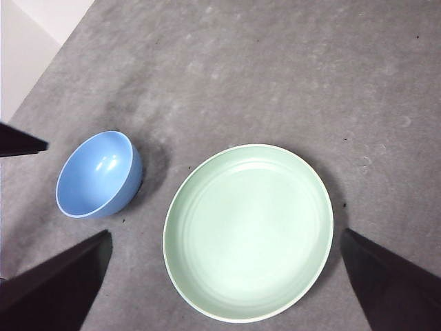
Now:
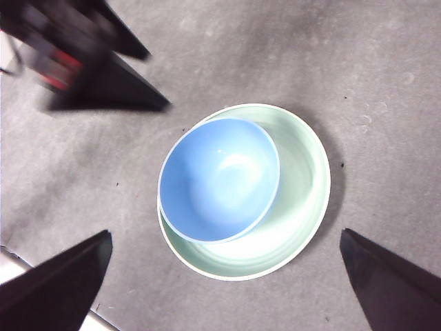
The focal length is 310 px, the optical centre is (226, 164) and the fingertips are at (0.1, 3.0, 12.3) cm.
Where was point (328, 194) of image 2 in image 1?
[331, 234]
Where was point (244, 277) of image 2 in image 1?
[249, 319]
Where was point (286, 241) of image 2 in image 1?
[292, 281]
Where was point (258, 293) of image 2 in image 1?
out of view
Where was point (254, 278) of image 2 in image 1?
[259, 320]
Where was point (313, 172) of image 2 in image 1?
[316, 212]
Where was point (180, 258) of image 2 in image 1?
[184, 299]
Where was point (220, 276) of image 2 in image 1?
[224, 317]
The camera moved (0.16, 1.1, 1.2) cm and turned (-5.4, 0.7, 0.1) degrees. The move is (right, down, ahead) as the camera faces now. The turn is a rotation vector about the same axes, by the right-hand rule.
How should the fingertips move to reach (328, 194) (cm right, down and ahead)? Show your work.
Match in image 1: (331, 234)
Lens distortion: small
Without the rotation = (331, 234) rotated by (5.4, -0.7, -0.1) degrees = (325, 203)
Shift in y = 203 - 194 = 9 px, too small to triangulate
Estimated depth ≈ 29.6 cm
Right of the camera = (x - centre x) * depth / focal length = (328 - 226) * 29.6 / 310 = 9.7 cm
Down from the camera = (y - centre y) * depth / focal length = (194 - 164) * 29.6 / 310 = 2.9 cm
Offset = (right, down, depth) - fingertips = (9.7, 2.9, 29.6) - (0.1, 3.0, 12.3) = (9.6, -0.1, 17.3) cm
Between the fingers? no
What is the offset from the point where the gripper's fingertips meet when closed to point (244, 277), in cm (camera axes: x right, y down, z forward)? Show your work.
Match in image 1: (249, 319)
Lens distortion: small
Without the rotation = (249, 319) rotated by (5.4, -0.7, -0.1) degrees = (245, 284)
Shift in y = 284 - 277 = 7 px, too small to triangulate
Estimated depth ≈ 30.1 cm
Right of the camera = (x - centre x) * depth / focal length = (244 - 226) * 30.1 / 310 = 1.7 cm
Down from the camera = (y - centre y) * depth / focal length = (277 - 164) * 30.1 / 310 = 11.0 cm
Offset = (right, down, depth) - fingertips = (1.7, 11.0, 30.1) - (0.1, 3.0, 12.3) = (1.6, 8.0, 17.8) cm
Between the fingers? no
